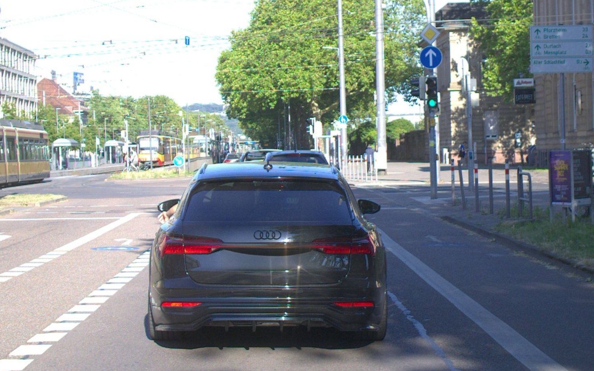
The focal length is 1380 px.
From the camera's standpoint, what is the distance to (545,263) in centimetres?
1785

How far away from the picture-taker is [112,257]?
19.0 meters

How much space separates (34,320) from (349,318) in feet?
11.8

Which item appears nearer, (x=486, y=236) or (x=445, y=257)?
(x=445, y=257)

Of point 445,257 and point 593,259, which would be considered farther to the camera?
point 445,257

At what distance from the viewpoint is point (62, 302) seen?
13.7 metres

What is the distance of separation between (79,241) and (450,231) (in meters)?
6.39

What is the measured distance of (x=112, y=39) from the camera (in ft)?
153

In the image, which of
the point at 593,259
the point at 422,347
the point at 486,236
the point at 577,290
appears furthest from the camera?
the point at 486,236

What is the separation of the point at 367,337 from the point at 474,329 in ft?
6.14

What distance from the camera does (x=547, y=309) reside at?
1301 centimetres

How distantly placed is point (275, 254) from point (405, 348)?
1379 millimetres

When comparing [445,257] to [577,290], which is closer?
[577,290]

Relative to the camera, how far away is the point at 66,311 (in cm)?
1298

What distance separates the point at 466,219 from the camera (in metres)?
26.6

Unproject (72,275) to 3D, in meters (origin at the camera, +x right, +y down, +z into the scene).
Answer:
(-2.68, 1.07, 16.47)

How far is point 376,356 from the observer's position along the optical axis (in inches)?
397

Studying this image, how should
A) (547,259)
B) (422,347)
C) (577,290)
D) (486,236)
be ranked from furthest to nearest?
(486,236) → (547,259) → (577,290) → (422,347)

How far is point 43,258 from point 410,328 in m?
8.47

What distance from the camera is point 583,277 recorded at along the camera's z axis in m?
16.1

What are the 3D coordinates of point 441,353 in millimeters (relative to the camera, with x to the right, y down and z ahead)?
(1092, 1263, 10457)

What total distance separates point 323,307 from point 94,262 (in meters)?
8.96

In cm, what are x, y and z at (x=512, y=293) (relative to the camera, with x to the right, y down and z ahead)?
(225, 112, 1438)
